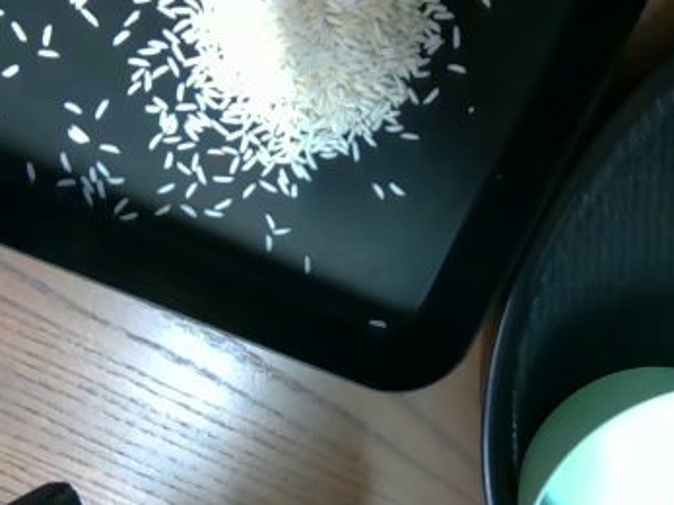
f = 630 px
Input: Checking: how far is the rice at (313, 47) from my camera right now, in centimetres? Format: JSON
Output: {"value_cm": 21.6}
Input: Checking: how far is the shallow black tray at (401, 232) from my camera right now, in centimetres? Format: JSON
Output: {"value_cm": 23.3}
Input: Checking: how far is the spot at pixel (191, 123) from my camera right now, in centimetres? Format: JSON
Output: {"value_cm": 22.5}
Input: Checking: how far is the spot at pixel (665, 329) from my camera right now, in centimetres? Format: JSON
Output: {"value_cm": 24.1}
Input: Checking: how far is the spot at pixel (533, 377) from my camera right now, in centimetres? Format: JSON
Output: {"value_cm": 24.5}
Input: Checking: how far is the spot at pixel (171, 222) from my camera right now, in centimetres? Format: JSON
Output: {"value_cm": 23.2}
